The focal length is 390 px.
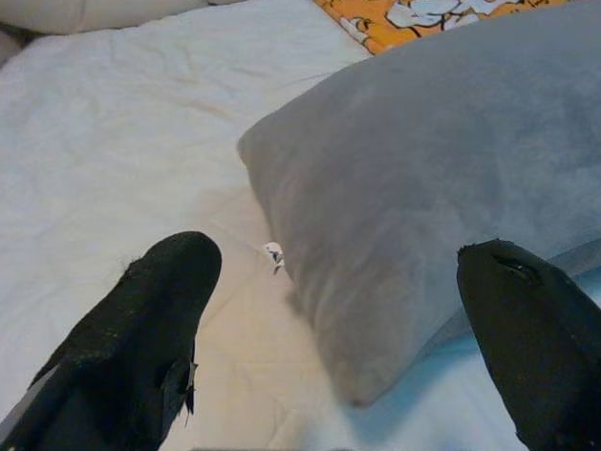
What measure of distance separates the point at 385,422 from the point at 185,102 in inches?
19.83

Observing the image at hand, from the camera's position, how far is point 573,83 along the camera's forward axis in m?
0.21

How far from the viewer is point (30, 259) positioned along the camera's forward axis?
36.4 centimetres

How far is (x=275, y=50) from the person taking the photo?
0.68 metres

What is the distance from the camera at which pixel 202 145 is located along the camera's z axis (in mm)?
477

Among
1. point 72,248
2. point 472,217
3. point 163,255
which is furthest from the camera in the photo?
point 72,248

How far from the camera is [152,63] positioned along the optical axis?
2.316 feet

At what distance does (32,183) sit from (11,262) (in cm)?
13.5

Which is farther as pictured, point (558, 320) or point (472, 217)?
point (472, 217)

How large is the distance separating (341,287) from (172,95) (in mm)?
518

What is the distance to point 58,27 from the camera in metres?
0.89

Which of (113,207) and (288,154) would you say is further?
(113,207)

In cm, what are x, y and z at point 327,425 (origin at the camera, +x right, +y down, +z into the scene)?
(1.6, 11.9, 23.0)

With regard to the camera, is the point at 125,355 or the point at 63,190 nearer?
the point at 125,355

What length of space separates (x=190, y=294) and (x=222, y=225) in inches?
11.23

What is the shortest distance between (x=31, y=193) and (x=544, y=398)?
0.52 m

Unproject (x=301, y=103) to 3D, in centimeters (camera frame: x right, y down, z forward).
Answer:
(0.1, -8.7, 27.8)

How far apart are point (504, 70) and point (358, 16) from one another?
585mm

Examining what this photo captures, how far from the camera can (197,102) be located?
1.861ft

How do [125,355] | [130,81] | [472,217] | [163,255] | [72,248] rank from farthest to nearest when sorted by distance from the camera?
[130,81] > [72,248] > [472,217] > [163,255] > [125,355]

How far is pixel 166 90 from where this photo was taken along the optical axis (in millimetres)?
611

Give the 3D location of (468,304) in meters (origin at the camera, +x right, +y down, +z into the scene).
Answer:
(0.042, 0.020, 0.098)

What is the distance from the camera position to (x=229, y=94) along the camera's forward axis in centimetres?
57.3
